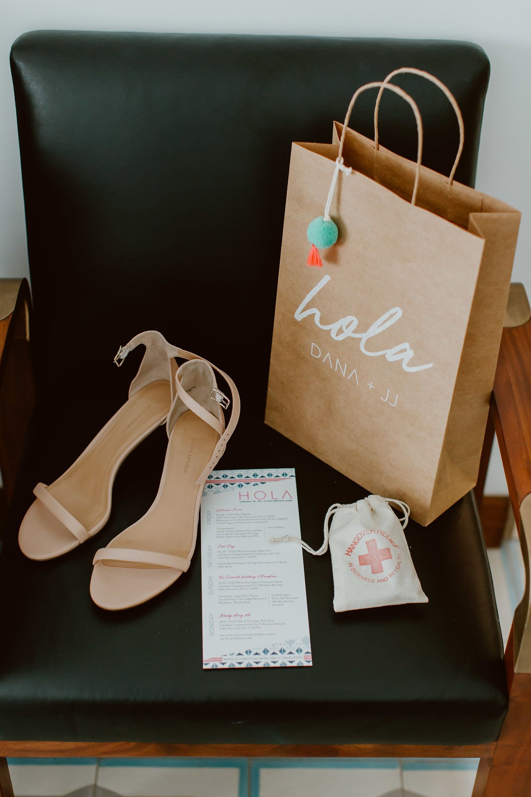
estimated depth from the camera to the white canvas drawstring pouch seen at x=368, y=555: 95.4cm
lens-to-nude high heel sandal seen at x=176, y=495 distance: 102.3cm
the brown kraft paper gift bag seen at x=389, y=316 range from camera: 92.8cm
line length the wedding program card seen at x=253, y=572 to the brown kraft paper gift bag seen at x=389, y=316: 25.9cm
